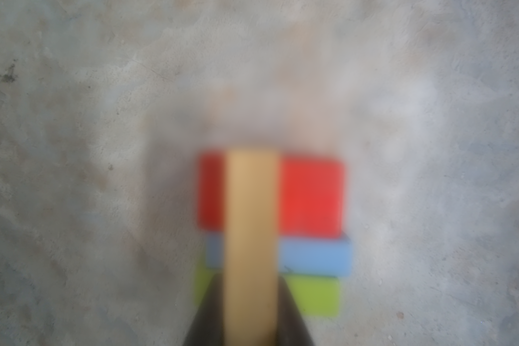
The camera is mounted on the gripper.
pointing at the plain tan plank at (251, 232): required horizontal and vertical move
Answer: right by 0.1 in, up by 1.4 in
